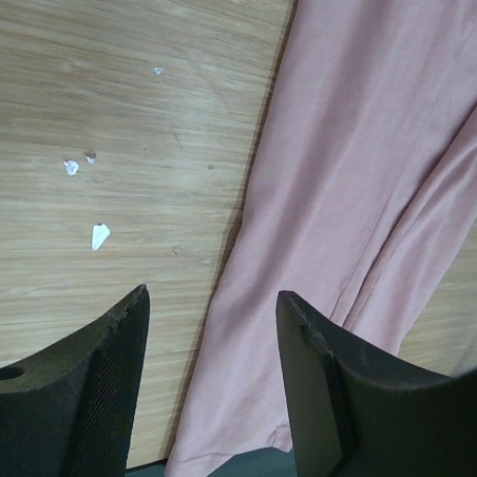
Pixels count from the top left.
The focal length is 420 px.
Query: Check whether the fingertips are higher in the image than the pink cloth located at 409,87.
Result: No
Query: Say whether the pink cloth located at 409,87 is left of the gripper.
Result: No
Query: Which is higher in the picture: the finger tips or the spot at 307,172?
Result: The spot at 307,172
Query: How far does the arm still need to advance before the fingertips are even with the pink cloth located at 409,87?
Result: 6.0 in
